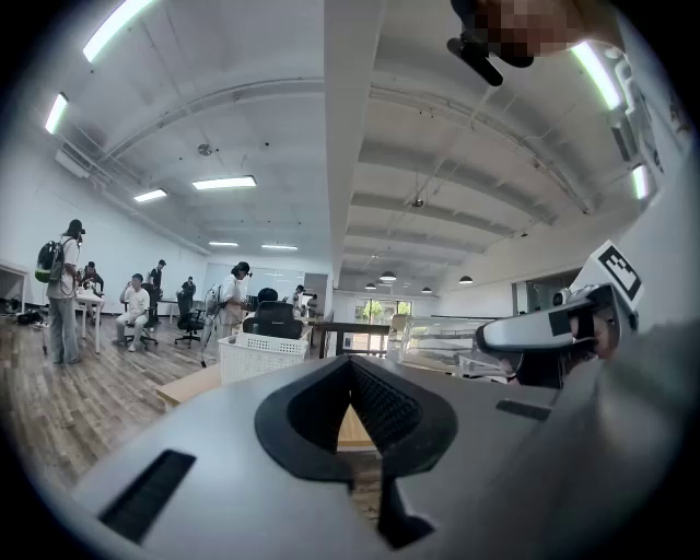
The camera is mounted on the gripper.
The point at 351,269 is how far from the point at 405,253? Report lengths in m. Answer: 2.10 meters.
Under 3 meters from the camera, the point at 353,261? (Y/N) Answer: N.
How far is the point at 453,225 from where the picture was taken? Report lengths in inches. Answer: 168 inches.
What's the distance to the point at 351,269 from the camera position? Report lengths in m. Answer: 6.20 meters.
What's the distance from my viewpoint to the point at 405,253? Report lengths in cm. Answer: 591 centimeters.
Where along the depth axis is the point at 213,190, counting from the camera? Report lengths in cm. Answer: 311 centimeters.
